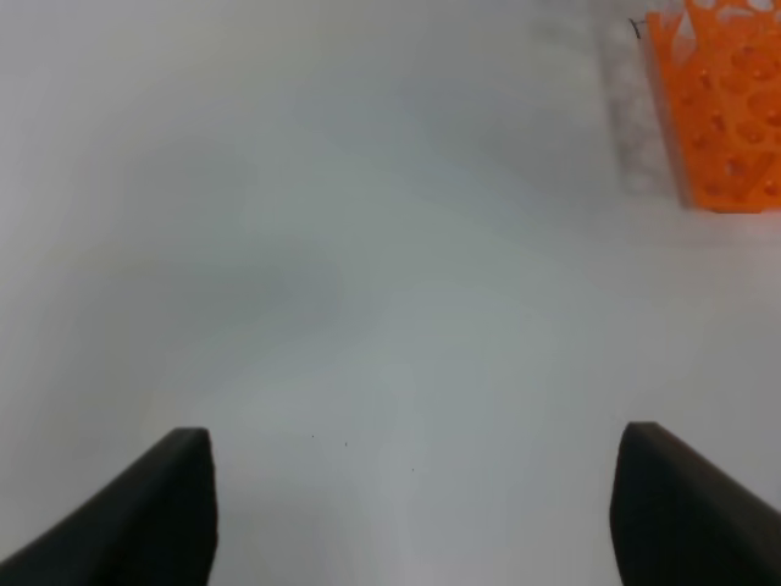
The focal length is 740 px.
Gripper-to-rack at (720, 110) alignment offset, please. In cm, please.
Right 17.1 cm, up 1.2 cm

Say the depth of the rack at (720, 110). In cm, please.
Approx. 39.8 cm

